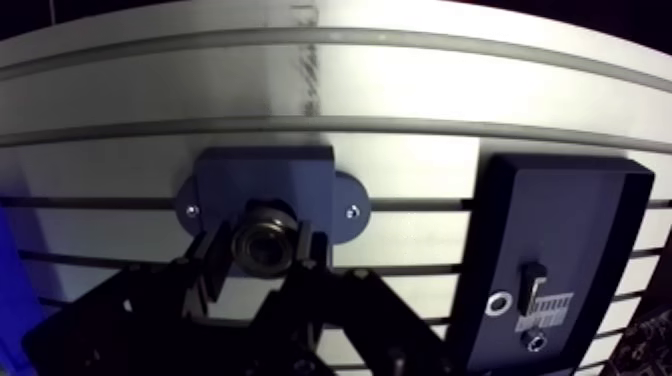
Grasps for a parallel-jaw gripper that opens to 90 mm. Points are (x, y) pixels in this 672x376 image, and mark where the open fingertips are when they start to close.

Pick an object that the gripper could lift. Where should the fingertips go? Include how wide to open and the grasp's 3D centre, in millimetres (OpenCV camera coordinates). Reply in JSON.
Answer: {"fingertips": [[512, 349], [552, 324]], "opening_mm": 41, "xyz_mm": [171, 118, 279]}

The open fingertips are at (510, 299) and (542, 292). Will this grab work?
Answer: Yes

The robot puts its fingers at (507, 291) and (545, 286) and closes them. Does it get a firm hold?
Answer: Yes

